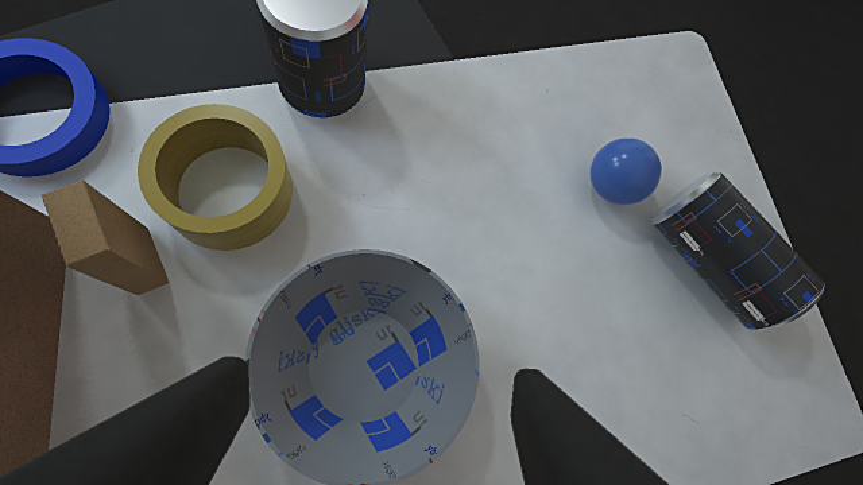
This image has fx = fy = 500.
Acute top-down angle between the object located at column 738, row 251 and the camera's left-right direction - 50 deg
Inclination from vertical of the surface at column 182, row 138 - 0 deg
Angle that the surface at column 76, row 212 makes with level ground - 0 deg
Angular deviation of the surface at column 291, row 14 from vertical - 90 deg
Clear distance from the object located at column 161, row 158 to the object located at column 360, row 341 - 0.051 metres
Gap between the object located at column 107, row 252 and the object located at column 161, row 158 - 0.016 metres
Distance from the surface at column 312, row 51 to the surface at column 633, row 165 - 0.256 metres
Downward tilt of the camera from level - 72 deg
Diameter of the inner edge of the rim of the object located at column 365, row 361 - 0.146 metres
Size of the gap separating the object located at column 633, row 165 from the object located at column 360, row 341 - 0.163 metres
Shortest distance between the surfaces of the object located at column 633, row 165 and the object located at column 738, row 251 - 0.017 metres
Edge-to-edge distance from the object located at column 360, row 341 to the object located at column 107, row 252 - 0.082 metres
